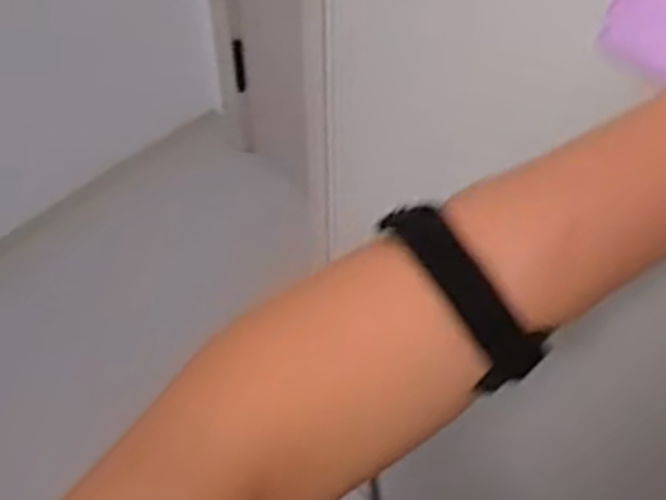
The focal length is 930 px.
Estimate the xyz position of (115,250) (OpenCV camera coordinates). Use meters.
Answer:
(-0.468, 0.001, 2.007)

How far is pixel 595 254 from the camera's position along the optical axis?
0.334 meters

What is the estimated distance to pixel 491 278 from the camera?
33.8 centimetres

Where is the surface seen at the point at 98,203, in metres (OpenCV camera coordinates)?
(-0.484, -0.095, 1.936)

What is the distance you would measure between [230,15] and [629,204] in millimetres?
1492

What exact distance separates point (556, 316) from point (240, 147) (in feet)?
5.369

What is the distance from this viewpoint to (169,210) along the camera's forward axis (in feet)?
6.605

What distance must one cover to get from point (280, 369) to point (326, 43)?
0.925 feet

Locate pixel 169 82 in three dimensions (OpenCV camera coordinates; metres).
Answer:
(-0.338, -0.345, 1.951)

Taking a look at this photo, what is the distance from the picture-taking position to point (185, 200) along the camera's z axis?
2.010m

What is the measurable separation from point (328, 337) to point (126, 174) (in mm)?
1657

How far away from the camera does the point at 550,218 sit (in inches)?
13.06

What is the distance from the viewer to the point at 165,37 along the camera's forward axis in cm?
188.6

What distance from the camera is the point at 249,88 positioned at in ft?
6.141

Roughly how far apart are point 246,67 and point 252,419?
1556mm

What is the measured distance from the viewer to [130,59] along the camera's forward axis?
1.851 meters

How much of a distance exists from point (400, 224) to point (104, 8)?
4.974 ft

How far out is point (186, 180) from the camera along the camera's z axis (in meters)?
1.989
